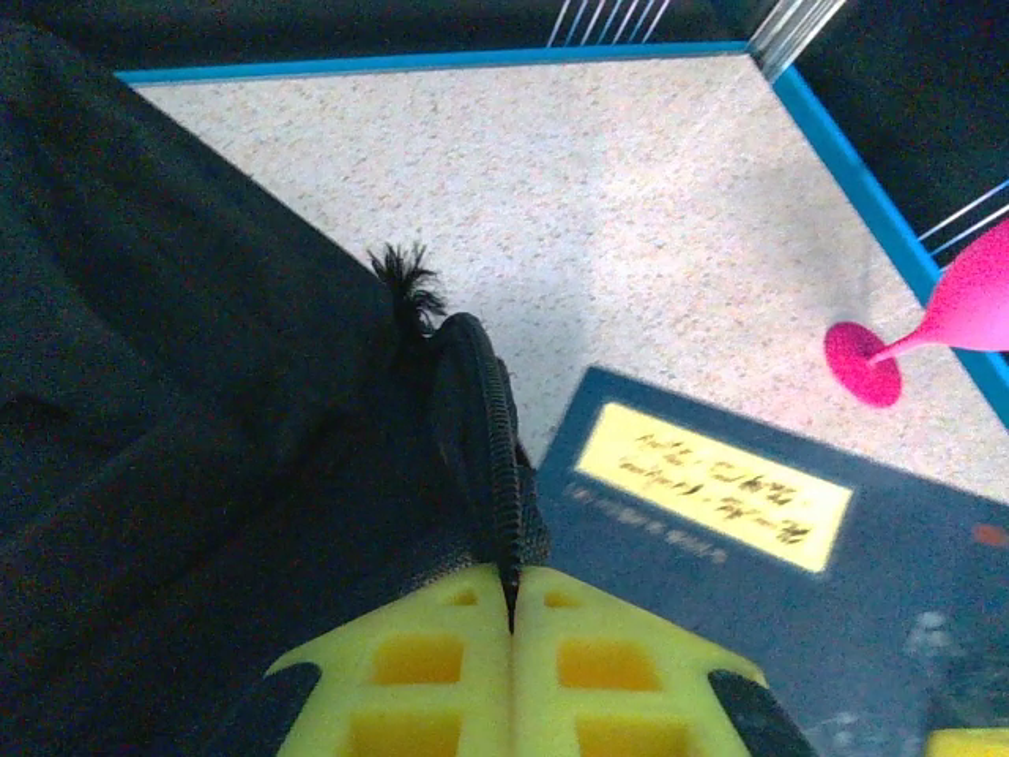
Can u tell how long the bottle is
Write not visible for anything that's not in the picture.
not visible
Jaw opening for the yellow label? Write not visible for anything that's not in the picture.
I'd put it at 3.1 cm.
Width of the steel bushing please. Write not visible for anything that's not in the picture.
not visible
